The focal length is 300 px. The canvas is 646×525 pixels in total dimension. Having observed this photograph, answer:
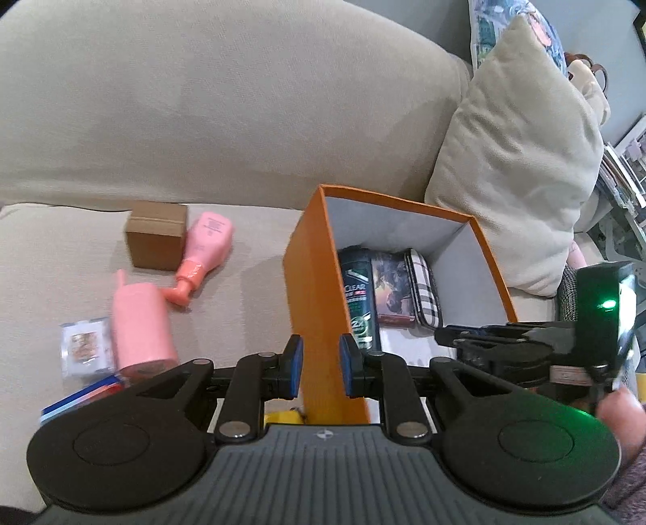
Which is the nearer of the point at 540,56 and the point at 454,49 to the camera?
the point at 540,56

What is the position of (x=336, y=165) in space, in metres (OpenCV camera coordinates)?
(0.013, -0.135, 0.377)

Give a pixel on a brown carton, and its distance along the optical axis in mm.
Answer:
(157, 238), 234 mm

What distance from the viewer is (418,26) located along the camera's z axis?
0.435 metres

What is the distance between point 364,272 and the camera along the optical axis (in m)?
0.309

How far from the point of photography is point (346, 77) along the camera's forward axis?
30.8cm

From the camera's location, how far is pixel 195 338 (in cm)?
25.2

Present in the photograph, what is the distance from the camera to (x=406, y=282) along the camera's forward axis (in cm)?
33.9

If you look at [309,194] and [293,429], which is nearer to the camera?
[293,429]

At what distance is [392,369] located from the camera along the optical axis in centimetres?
9.2

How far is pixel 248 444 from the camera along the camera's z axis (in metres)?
0.055

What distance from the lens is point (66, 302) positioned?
0.705 ft

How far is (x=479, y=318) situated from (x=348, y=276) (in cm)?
15.9

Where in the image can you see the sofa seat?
(250, 258)

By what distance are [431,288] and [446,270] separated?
0.113 ft

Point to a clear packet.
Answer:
(82, 349)

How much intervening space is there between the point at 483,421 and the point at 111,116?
0.382 m

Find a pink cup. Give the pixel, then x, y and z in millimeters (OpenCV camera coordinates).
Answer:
(139, 327), at (-138, 42, 191)

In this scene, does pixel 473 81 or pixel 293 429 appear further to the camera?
pixel 473 81

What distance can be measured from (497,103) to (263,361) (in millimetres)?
399

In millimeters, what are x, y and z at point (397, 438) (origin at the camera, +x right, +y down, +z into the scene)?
(15, 37, 58)

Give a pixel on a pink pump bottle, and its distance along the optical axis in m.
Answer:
[202, 254], 0.264 m
